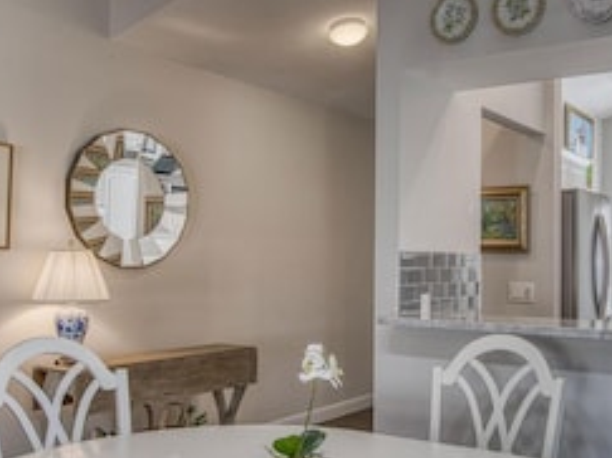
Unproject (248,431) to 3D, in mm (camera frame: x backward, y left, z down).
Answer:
(-2192, 157, 593)

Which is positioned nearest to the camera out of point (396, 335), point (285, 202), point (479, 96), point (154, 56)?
point (396, 335)

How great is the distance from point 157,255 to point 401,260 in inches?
67.7

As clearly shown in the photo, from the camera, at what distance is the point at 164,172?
4.38 meters

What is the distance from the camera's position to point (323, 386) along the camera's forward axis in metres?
5.55

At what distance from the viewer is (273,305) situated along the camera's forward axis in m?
5.13

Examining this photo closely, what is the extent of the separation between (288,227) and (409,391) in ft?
8.11

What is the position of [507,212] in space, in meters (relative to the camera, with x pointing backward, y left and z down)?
(-4.69, -1.32, -0.10)

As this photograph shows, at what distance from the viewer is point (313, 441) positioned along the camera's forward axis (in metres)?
1.61

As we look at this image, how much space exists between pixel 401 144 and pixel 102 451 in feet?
5.66

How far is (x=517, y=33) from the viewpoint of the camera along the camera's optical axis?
9.00 ft

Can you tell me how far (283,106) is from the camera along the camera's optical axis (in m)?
5.21

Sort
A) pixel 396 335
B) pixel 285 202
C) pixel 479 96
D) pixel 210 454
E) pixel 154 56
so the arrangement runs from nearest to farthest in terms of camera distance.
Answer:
pixel 210 454
pixel 396 335
pixel 479 96
pixel 154 56
pixel 285 202

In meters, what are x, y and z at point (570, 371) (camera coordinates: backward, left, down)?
(-2.49, -0.93, 0.50)

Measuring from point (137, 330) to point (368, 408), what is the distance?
86.6 inches

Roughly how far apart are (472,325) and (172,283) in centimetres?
224

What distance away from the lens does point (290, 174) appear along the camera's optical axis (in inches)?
208

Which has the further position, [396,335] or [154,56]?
[154,56]

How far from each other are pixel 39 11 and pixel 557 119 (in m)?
3.03

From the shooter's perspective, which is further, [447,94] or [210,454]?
[447,94]

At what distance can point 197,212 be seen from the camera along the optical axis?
4615mm

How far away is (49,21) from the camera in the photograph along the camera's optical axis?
3883mm

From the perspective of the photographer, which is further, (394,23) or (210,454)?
(394,23)
